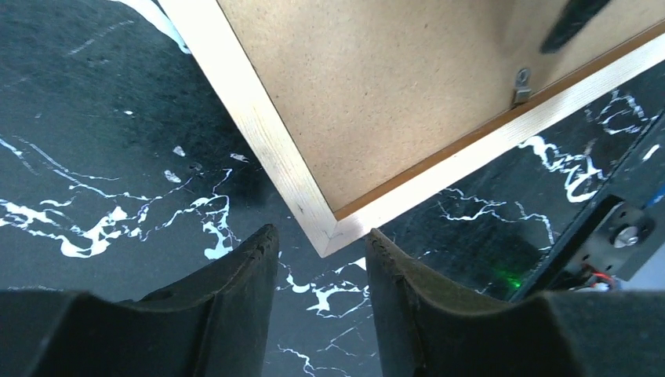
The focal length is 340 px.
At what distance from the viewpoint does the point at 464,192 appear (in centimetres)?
19.5

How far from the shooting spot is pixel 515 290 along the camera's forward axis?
0.266 m

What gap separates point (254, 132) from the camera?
0.128m

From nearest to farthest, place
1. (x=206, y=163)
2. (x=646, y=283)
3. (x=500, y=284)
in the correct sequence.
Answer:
(x=206, y=163) → (x=500, y=284) → (x=646, y=283)

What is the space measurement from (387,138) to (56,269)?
0.505ft

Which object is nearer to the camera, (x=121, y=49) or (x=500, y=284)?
(x=121, y=49)

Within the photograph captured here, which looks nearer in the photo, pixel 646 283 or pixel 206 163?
pixel 206 163

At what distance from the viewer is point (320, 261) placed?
18.6cm

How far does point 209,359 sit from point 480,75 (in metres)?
0.152

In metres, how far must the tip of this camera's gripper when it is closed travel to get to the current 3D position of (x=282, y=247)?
0.033

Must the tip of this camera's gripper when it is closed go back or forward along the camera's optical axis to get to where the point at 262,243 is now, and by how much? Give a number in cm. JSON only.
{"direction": "back", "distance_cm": 3.2}

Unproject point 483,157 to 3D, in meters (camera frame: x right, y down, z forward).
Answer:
(0.079, -0.017, 0.170)

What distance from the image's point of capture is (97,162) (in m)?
0.129

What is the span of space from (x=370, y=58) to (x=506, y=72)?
69mm

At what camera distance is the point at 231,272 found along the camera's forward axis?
0.091m

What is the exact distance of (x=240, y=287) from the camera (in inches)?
3.34

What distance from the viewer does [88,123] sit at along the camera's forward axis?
0.402ft

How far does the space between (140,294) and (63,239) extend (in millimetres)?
42

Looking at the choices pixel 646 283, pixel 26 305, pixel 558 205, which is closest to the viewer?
pixel 26 305

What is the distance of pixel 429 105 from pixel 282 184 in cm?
7.4

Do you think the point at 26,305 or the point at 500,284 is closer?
the point at 26,305

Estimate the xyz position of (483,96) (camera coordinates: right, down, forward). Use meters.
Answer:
(0.073, -0.044, 0.157)

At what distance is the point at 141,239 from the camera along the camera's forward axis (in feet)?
0.487

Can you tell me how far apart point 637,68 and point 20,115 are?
0.278 m

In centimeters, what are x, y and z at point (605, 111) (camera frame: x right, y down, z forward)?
(16.8, -4.8, 20.1)

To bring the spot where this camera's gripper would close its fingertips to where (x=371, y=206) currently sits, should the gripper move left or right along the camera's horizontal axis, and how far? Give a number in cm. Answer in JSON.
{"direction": "right", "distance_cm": 2.3}

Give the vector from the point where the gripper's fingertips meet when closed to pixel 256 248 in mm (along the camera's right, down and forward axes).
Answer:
(-21, 1, -37)
